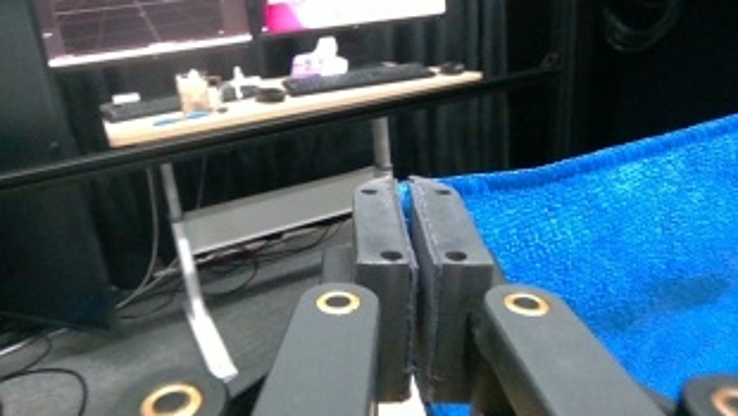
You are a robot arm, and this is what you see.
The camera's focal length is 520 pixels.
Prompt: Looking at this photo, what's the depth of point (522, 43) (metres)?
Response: I'd say 1.375 metres.

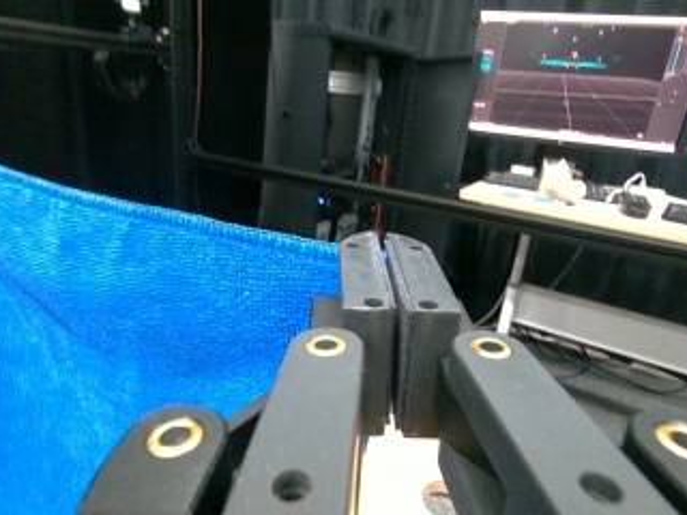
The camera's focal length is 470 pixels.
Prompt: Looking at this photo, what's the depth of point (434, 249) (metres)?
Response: I'd say 1.640 metres.

